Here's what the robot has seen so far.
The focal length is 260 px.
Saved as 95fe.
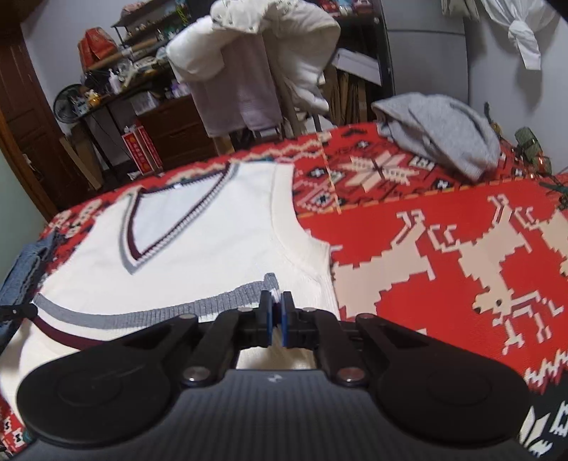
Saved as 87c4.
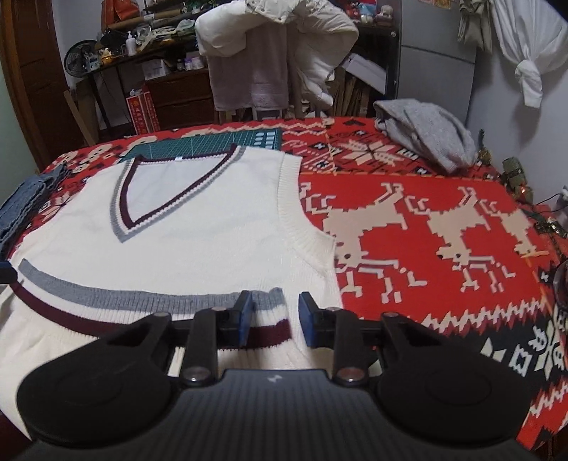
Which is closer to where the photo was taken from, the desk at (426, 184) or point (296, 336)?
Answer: Point (296, 336)
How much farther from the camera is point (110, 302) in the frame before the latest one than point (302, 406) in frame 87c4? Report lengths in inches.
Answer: 7.7 inches
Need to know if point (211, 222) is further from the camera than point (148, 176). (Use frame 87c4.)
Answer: No
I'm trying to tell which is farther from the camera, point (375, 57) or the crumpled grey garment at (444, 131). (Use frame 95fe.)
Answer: Point (375, 57)
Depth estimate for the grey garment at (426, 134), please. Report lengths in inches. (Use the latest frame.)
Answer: ~12.3 inches
